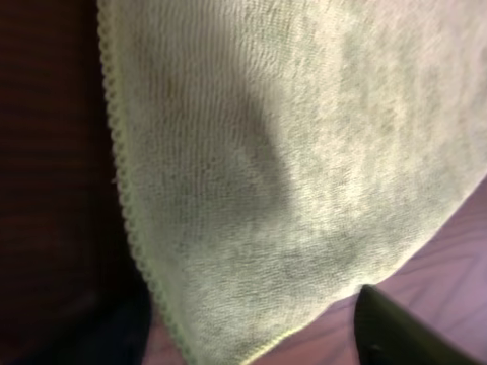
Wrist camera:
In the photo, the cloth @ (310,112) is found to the right of the gripper.
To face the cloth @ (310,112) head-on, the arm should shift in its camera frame up.
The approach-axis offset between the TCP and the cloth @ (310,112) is 6 cm.
